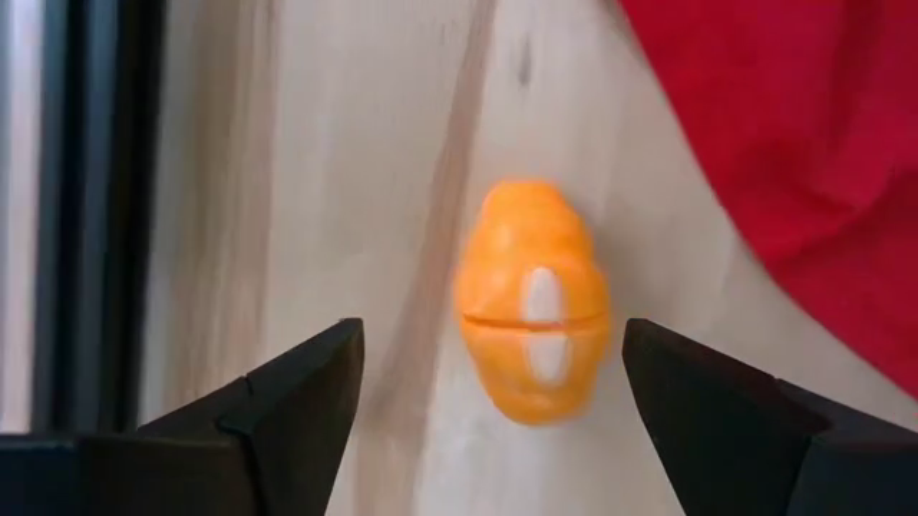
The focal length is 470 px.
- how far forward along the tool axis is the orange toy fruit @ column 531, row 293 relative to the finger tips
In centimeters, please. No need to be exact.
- approx. 1 centimeter
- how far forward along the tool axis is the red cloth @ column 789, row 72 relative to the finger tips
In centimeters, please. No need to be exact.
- approx. 4 centimeters
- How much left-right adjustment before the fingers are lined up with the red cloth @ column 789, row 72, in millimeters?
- right: 79 millimeters
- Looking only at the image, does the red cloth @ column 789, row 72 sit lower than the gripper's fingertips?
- no
